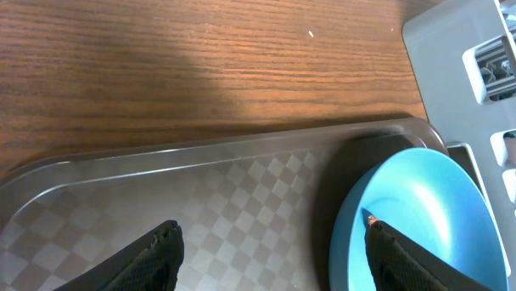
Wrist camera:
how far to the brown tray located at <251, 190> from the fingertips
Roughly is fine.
5 inches
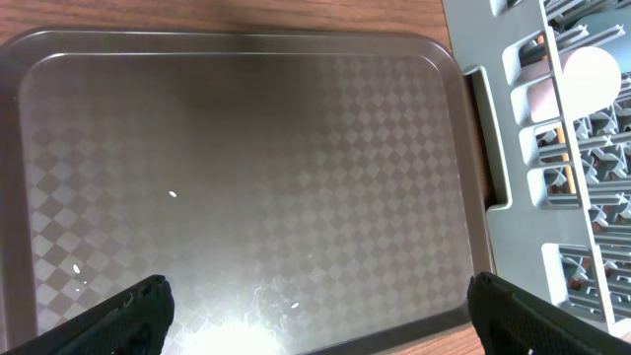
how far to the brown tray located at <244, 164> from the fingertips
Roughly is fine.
8 inches
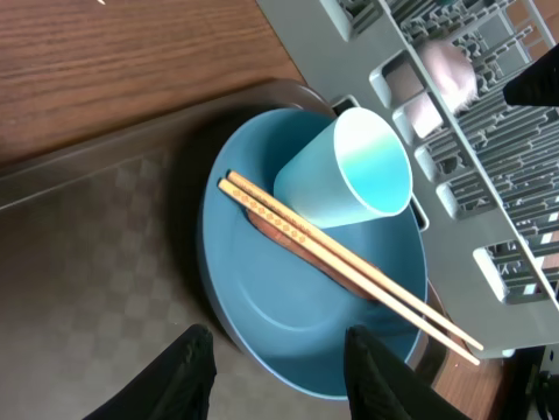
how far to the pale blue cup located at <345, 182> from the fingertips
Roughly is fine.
6 inches
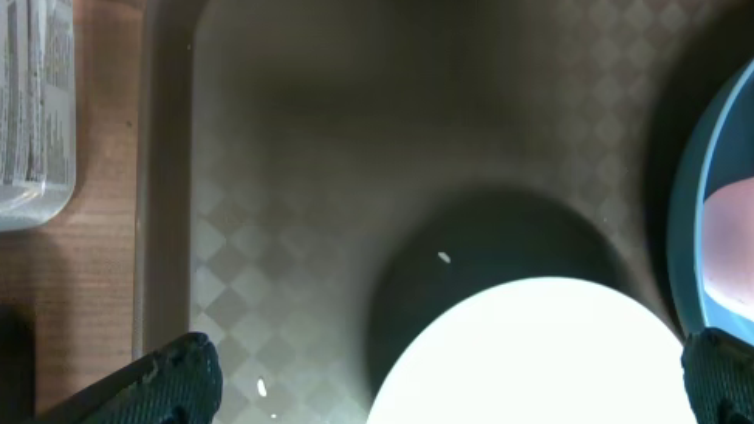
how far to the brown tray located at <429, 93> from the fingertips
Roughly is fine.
5 inches
